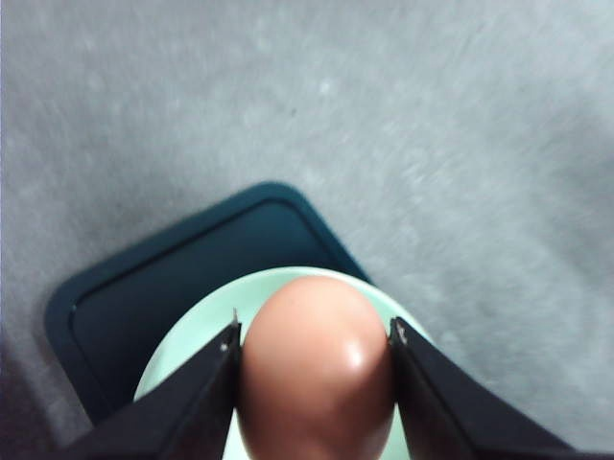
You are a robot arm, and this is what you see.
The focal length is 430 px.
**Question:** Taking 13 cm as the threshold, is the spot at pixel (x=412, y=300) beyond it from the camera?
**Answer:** yep

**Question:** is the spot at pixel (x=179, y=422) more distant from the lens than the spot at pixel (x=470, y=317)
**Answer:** nope

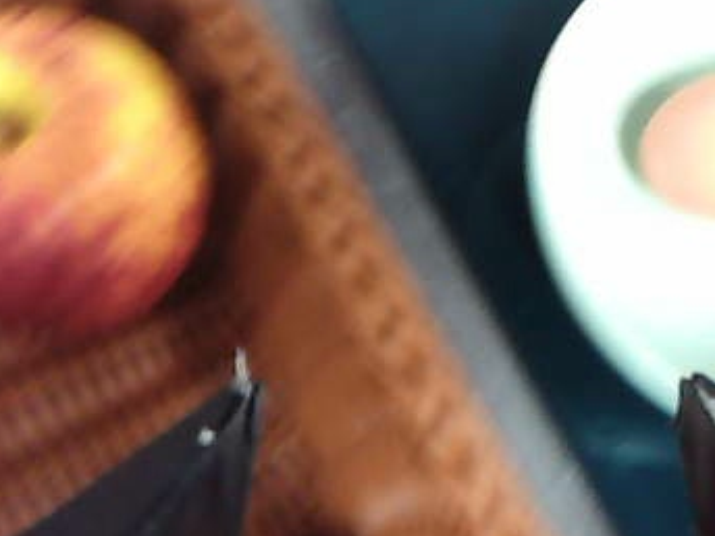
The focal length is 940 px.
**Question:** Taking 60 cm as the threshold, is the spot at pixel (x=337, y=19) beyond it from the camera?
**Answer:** nope

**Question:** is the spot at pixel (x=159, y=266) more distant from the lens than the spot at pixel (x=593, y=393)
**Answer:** nope

